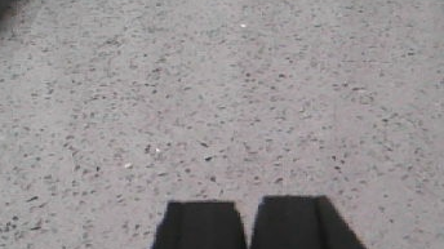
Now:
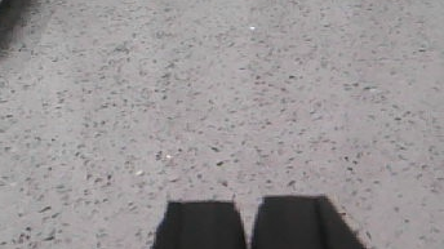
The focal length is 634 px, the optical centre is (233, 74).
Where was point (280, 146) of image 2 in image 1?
[269, 143]
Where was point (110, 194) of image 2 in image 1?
[98, 185]
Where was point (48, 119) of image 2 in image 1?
[37, 109]
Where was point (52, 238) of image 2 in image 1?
[39, 227]
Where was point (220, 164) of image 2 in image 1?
[208, 159]
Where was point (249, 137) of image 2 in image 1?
[238, 133]
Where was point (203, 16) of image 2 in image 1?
[194, 11]
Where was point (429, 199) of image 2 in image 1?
[414, 200]
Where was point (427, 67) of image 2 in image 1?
[416, 70]
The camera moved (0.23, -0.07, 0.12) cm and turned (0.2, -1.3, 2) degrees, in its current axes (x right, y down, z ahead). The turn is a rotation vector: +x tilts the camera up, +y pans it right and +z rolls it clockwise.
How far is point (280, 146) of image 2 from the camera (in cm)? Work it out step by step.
Same point in image 1: (269, 143)
Lens distortion: small
Without the rotation = (269, 143) rotated by (-0.2, 1.3, -2) degrees = (286, 144)
Shift in x = 286 - 280 = 6 px, too small to triangulate
Depth by eye ≈ 24.7 cm
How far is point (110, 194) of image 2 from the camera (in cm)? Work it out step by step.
Same point in image 1: (98, 185)
Lens distortion: small
Without the rotation = (98, 185) rotated by (-0.2, 1.3, -2) degrees = (117, 191)
Shift in x = 117 - 110 = 7 px, too small to triangulate
Depth by eye ≈ 22.6 cm
